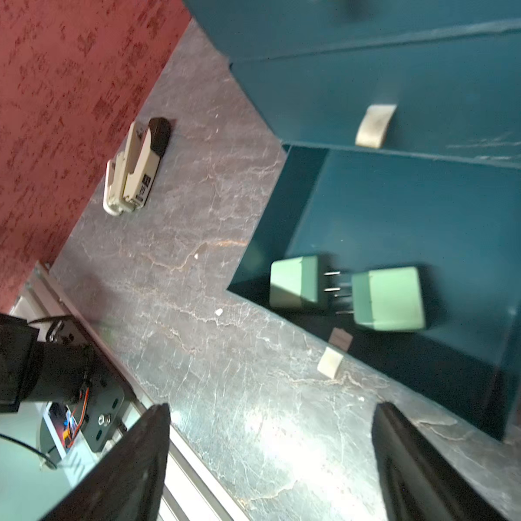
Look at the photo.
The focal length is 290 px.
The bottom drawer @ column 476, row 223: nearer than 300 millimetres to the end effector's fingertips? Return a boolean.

True

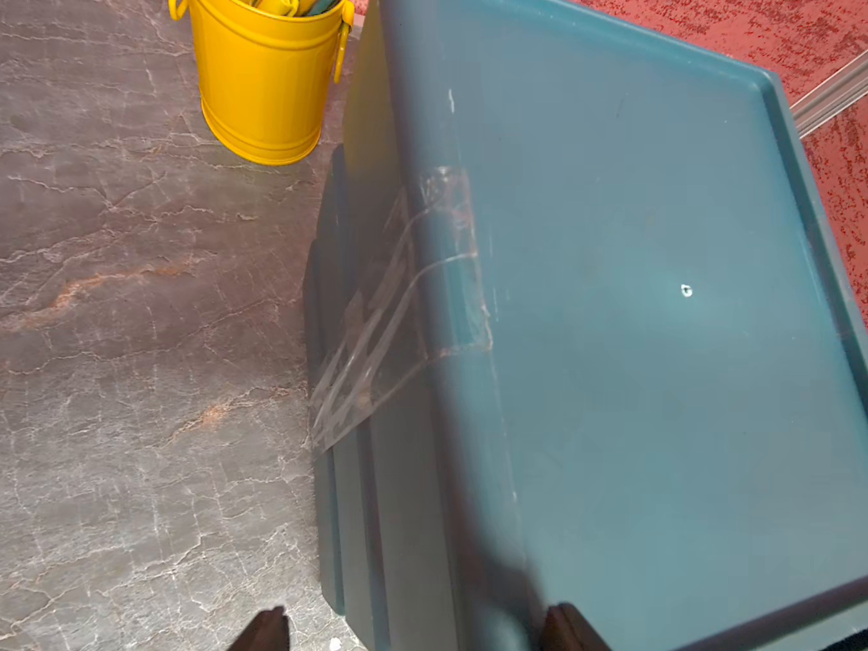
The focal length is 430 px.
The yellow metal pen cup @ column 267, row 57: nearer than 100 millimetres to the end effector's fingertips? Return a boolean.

False

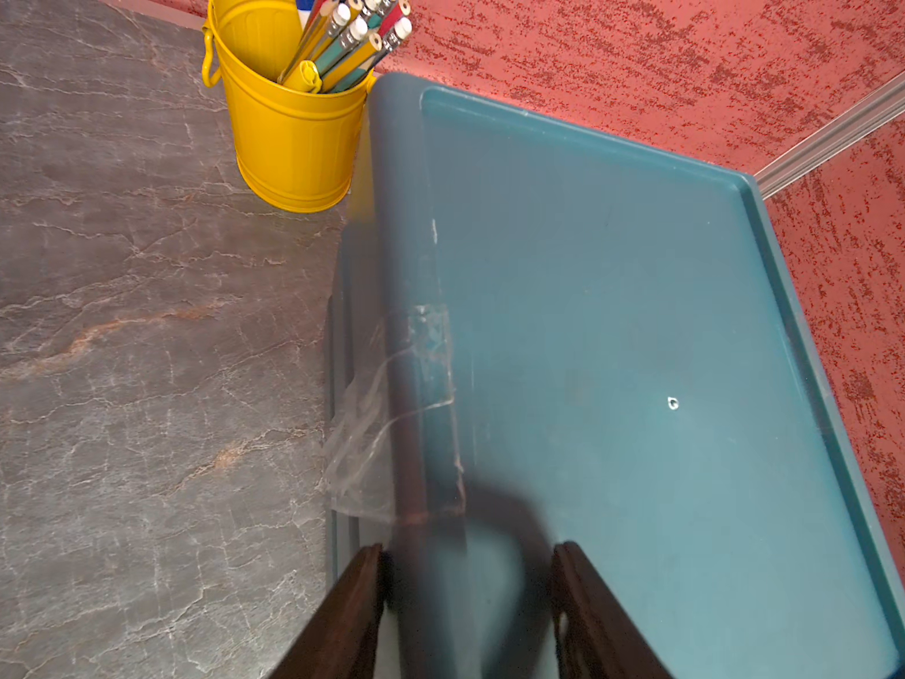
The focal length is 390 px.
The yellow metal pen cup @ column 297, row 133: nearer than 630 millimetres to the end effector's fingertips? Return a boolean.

True

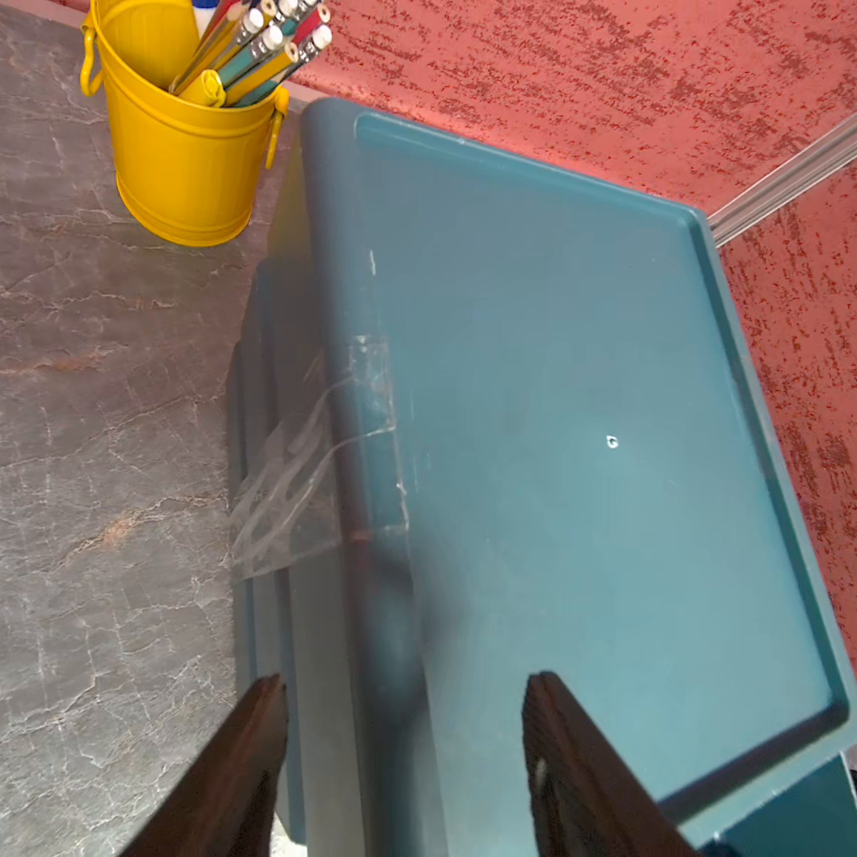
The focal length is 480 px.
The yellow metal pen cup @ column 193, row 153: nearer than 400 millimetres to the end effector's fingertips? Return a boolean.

True

